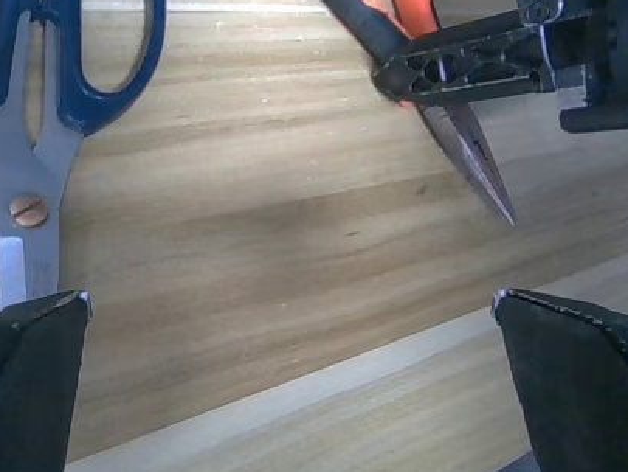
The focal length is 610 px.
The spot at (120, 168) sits 18.3 cm from the camera.
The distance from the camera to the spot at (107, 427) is 15.9 cm.
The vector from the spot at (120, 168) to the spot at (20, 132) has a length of 3.1 cm.
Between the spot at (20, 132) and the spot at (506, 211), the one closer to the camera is the spot at (20, 132).
